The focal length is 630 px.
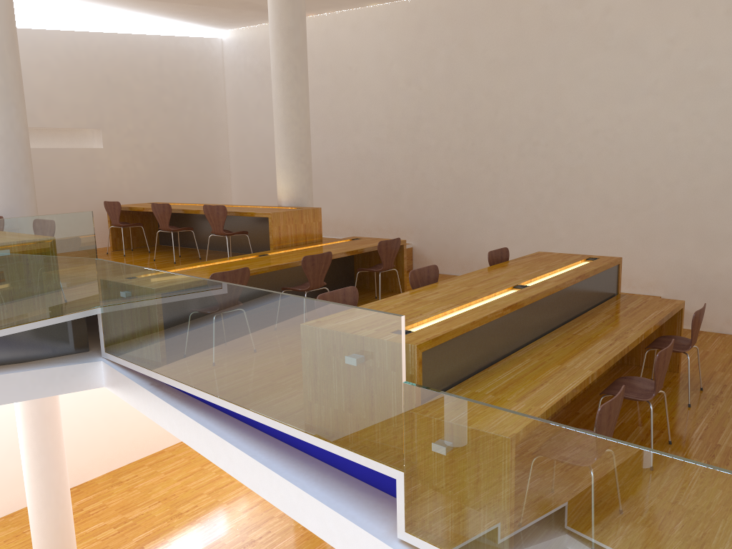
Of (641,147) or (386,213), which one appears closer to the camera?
(641,147)

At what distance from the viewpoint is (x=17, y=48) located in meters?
6.15

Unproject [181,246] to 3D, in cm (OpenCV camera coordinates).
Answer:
(-256, -38, 877)

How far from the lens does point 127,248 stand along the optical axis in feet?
28.6

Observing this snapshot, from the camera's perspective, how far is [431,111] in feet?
26.4

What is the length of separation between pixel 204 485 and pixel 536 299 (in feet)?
21.3

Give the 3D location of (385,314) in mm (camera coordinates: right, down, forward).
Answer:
(92, 186, 2979)

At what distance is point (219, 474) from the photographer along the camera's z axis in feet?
30.2

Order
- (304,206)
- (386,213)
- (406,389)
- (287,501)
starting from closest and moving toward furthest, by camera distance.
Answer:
1. (406,389)
2. (287,501)
3. (304,206)
4. (386,213)

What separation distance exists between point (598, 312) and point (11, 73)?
5.76 metres

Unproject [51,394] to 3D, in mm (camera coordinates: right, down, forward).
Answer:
(-2380, 905, 4791)

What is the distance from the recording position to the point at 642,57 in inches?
253

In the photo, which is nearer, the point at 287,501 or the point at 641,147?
the point at 287,501

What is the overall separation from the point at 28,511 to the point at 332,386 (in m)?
5.28

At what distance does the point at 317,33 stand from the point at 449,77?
2332 millimetres

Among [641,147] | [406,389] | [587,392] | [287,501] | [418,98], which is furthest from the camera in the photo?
[418,98]

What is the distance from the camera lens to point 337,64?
29.1ft

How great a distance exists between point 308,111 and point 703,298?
4.72m

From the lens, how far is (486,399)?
3153 millimetres

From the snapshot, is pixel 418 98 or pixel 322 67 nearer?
pixel 418 98

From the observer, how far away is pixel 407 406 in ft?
9.73

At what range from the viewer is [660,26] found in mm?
6290

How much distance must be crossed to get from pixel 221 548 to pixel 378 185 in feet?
16.2
